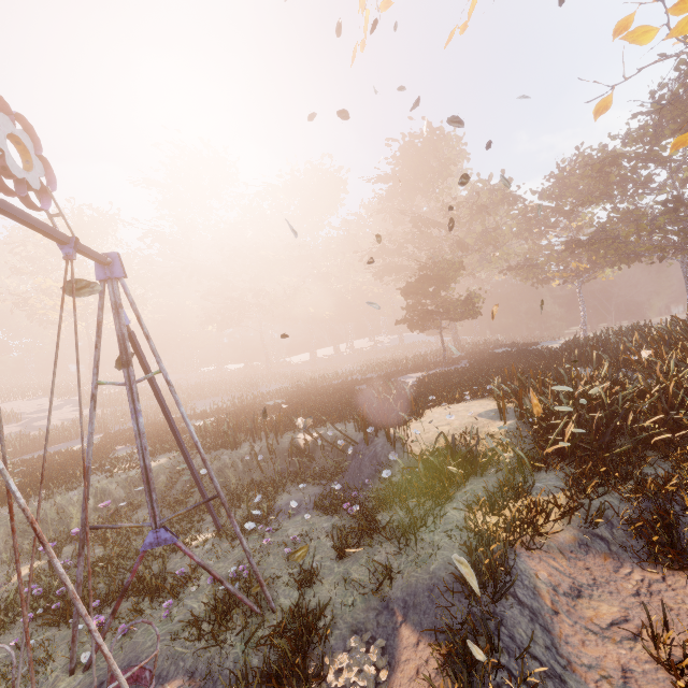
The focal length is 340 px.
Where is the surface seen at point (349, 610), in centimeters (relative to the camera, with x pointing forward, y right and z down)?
(545, 9, 421)

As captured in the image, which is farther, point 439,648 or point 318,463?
point 318,463

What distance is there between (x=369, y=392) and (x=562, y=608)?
14946mm

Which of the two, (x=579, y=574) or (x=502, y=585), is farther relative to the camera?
(x=579, y=574)

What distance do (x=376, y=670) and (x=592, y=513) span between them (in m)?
4.58

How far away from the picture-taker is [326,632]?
4875 millimetres

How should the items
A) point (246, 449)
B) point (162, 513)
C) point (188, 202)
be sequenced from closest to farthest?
point (162, 513)
point (246, 449)
point (188, 202)

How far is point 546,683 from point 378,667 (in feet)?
6.37

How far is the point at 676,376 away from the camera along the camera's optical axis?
27.7ft

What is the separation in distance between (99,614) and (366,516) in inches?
213

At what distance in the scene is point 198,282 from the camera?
51.5 metres

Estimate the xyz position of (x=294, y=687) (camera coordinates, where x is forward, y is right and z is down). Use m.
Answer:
(4.36, -0.63, 4.35)

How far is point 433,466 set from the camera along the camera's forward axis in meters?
8.41

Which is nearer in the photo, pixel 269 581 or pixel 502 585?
pixel 502 585

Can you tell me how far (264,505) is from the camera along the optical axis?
30.8 feet

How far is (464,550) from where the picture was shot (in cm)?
572

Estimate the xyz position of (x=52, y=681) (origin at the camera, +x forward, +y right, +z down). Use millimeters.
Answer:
(5121, -4345, 5017)

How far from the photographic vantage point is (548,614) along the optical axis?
453 cm

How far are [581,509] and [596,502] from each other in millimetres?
369

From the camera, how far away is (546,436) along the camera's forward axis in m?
8.70

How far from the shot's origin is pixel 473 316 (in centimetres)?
2822

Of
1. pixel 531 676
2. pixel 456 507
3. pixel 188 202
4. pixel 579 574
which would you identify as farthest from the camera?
pixel 188 202

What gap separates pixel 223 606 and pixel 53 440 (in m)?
31.3
